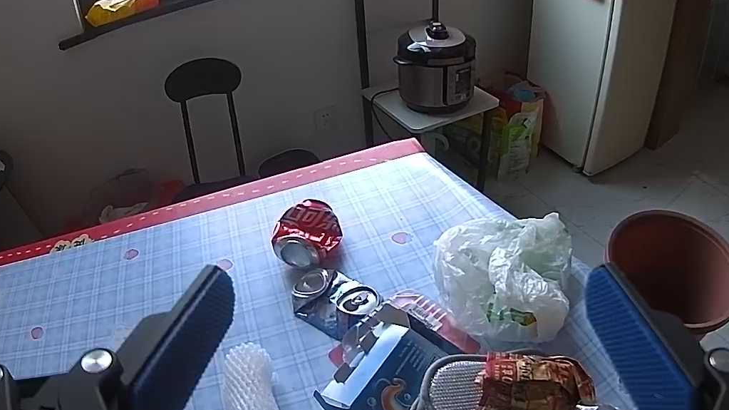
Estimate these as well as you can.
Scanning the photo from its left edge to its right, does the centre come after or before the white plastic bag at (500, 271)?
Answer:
before
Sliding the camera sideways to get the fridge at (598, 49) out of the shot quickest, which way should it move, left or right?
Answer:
left
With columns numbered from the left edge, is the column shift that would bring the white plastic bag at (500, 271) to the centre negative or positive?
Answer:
negative
